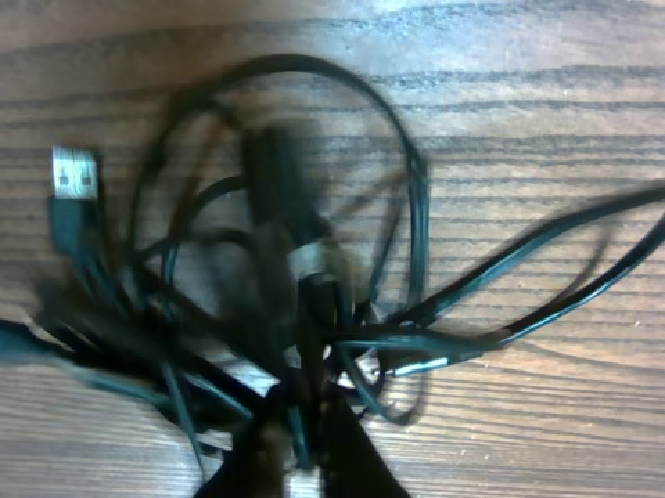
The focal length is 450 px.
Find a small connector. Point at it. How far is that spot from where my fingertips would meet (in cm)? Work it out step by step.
Where the fingertips would meet: pixel (307, 408), depth ≈ 9.5 cm
Small connector: pixel (75, 165), depth ≈ 13.7 cm
Forward = object depth - fingertip depth = 13.7 - 9.5 = 4.2 cm
Right of the fingertips ≈ -7.1 cm
Down from the fingertips ≈ -6.0 cm
Distance = √(forward² + right² + down²) = √(4.2² + (-7.1)² + (-6.0)²) = 10.2 cm
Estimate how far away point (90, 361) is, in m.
0.161
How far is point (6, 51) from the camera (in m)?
0.123
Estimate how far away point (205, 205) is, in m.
0.146
